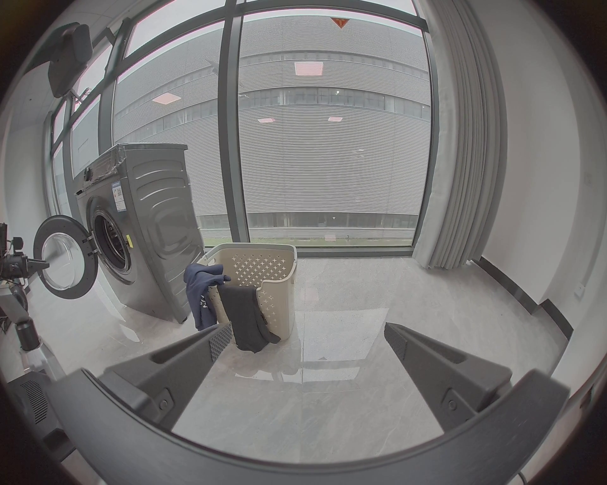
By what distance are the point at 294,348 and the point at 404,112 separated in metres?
1.59

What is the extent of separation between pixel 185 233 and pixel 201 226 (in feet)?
2.02

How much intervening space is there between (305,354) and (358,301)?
1.367 feet

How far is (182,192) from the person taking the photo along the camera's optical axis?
0.68 meters

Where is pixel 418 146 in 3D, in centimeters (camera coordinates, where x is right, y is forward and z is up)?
(86.4, 97.2, 72.1)

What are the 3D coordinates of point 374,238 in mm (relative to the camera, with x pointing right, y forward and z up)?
(588, 1309, 30)

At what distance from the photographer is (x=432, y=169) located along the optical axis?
0.99 meters

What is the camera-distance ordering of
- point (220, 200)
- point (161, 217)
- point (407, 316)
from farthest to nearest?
1. point (220, 200)
2. point (407, 316)
3. point (161, 217)

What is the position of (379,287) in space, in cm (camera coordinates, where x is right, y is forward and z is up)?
(46.7, 93.9, -28.0)

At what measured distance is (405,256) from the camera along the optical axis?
4.154ft

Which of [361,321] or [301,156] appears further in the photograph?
[301,156]

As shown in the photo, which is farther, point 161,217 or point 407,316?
point 407,316

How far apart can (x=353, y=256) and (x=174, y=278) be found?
1.19 m

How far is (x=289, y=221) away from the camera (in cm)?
125.3

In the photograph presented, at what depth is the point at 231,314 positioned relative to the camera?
1.684 feet

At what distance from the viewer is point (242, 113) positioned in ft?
2.96

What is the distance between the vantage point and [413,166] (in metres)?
1.04

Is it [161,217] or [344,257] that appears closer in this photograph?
[161,217]

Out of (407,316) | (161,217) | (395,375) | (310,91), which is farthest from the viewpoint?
(310,91)

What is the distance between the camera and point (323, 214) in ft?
4.02

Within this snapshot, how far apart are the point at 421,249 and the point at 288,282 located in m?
1.09

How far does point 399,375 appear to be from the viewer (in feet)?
1.50

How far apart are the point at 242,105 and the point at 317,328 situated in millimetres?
1421
